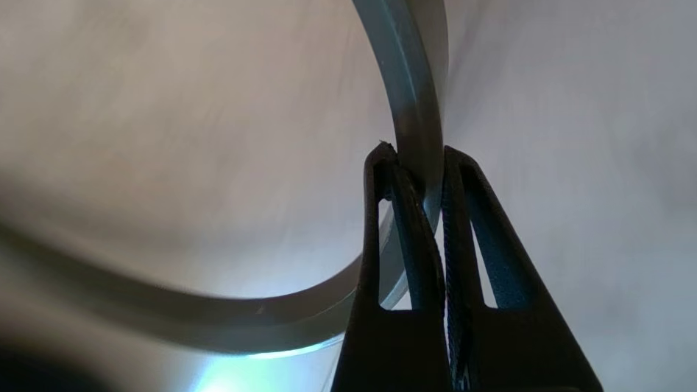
(1) Tell me the distance from the camera to the spot at pixel (x=152, y=159).
a: 13 cm
b: 24 cm
Solution: b
(2) Tell me the distance from the camera to the spot at pixel (x=188, y=191).
a: 25 cm
b: 35 cm
Solution: a
(3) Tell me the distance from the camera to the spot at pixel (x=138, y=201).
a: 26 cm
b: 108 cm
c: 53 cm
Solution: a
